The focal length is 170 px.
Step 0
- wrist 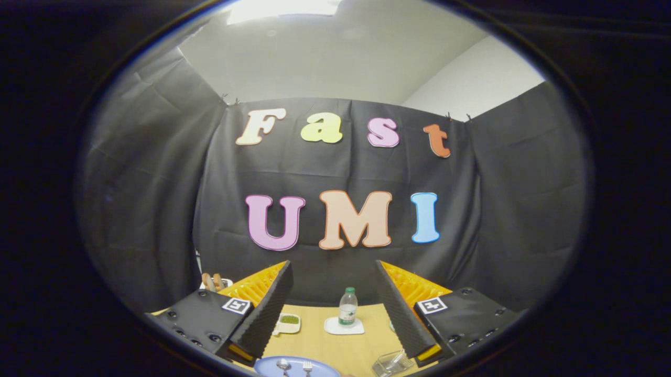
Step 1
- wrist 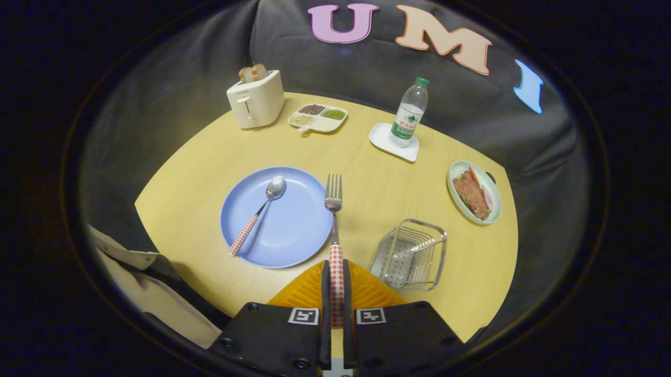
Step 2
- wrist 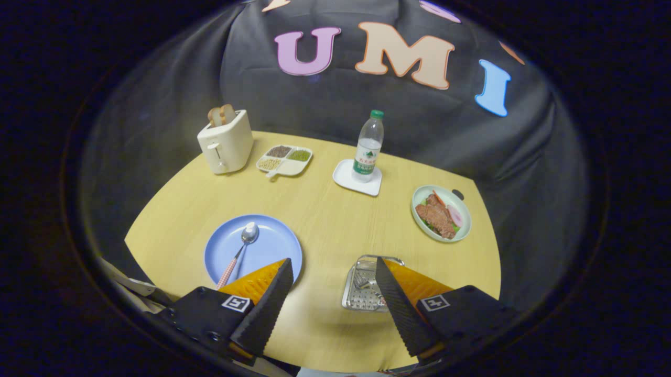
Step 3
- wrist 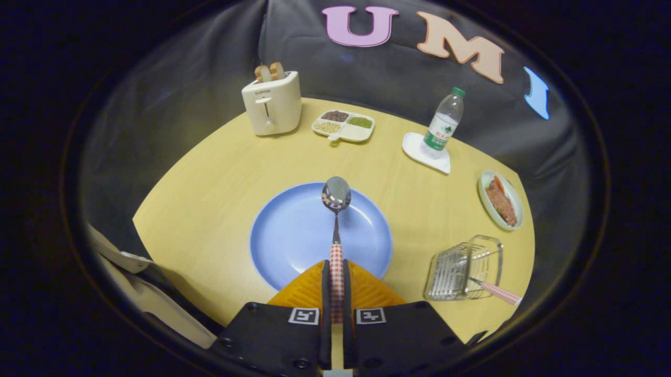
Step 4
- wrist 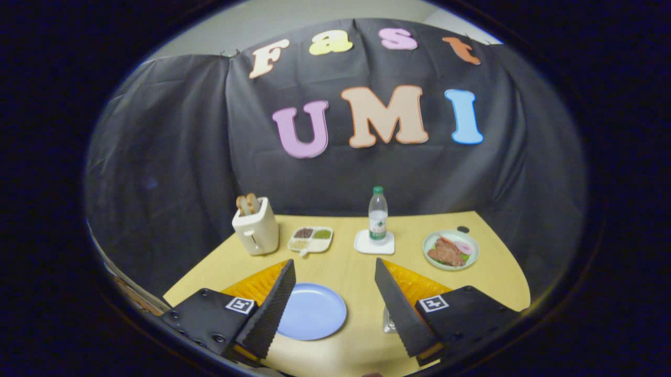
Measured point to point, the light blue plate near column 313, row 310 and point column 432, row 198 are 69 cm apart.
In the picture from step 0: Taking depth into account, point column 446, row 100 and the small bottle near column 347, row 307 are 216 cm apart.
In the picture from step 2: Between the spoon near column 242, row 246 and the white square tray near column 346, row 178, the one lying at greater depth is the white square tray.
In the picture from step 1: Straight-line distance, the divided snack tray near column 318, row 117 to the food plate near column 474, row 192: 49 cm.
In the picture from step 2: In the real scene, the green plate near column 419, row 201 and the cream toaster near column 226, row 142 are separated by 58 cm, point to point.
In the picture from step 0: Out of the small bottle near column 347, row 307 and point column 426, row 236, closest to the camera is the small bottle near column 347, row 307.
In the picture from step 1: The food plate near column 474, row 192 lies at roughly 33 cm from the camera.
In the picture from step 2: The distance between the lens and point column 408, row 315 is 6 cm.
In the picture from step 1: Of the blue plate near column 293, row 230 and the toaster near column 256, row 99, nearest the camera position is the blue plate.
